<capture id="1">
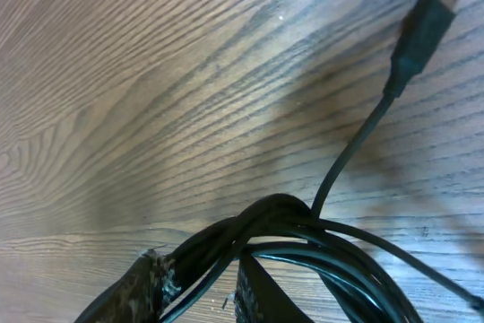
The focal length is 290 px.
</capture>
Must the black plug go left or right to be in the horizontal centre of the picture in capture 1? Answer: Left
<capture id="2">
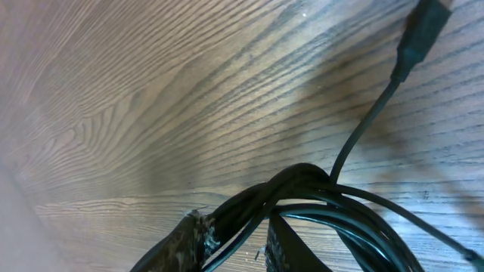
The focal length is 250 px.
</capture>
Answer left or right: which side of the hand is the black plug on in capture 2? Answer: Right
